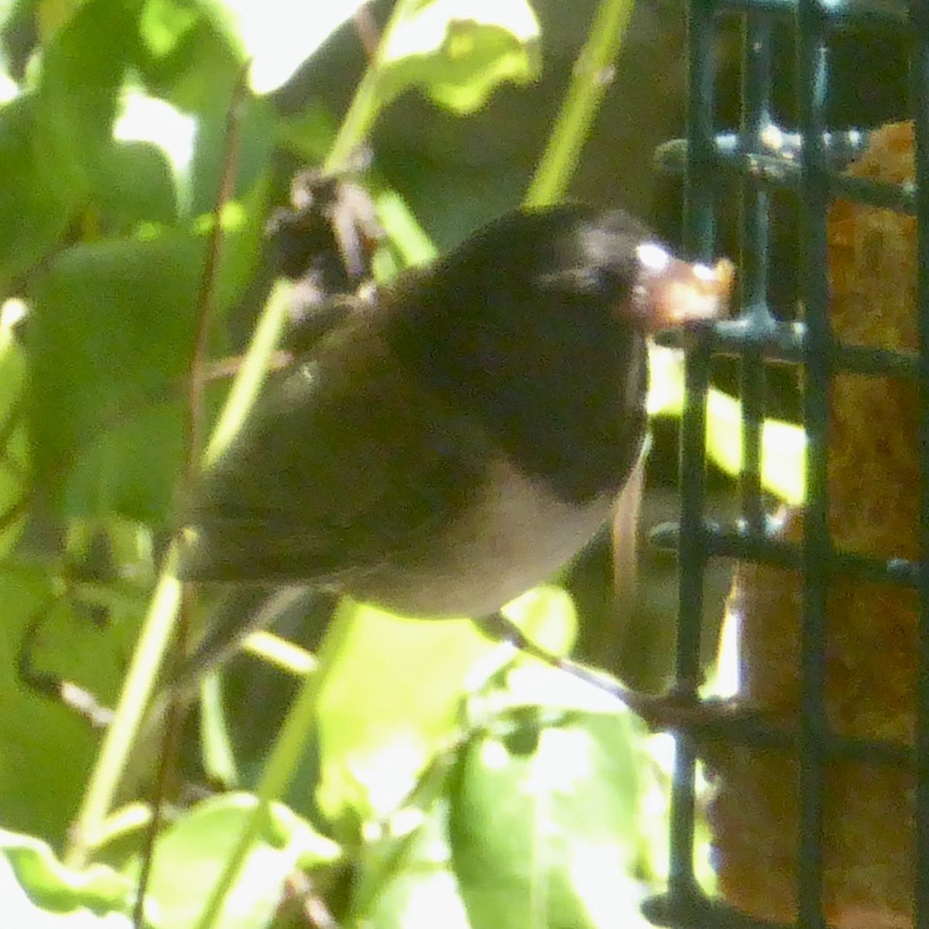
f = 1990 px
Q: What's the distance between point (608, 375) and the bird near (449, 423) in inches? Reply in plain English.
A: That's roughly 1.2 inches.
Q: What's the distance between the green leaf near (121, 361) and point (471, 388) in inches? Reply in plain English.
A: That's roughly 2.9 inches.
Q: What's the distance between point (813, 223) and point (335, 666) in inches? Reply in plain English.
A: That's roughly 5.4 inches.
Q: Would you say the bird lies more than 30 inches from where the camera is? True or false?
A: False.
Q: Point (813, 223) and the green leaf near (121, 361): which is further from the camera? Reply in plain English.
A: The farther one is the green leaf near (121, 361).
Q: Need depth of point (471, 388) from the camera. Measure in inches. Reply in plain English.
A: I'd say 13.6 inches.
